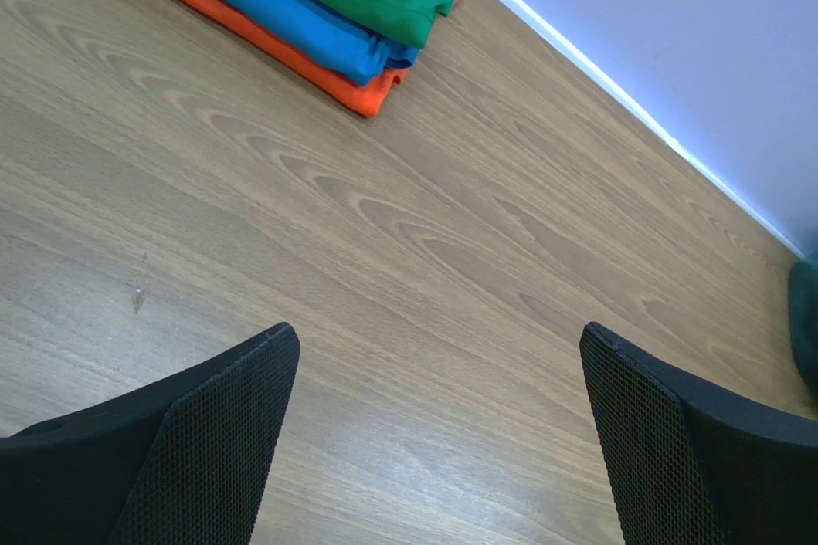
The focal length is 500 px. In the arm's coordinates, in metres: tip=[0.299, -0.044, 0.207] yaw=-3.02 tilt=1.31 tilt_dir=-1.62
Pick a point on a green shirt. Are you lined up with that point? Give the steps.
Green shirt: pixel (409, 17)
Spot straight below the gripper: (281, 410)
Gap right in the image ≈ 0.026 m
Gap up in the image ≈ 0.241 m
Image right, in the arm's axes = (cos(yaw), sin(yaw)) = (cos(-3.02), sin(-3.02)) = (-0.993, -0.121)
Image up, in the arm's axes = (-sin(yaw), cos(yaw)) = (0.121, -0.993)
Move = gap right × image right + gap up × image up = 0.026 × (-0.993, -0.121) + 0.241 × (0.121, -0.993) = (0.003, -0.242) m
Goal = tip + move = (0.299, -0.044) + (0.003, -0.242) = (0.302, -0.286) m
Distance to move = √(0.003² + (-0.242)²) = 0.242 m
Lined up (within 0.02 m)? 0.242 ≥ 0.02, so no
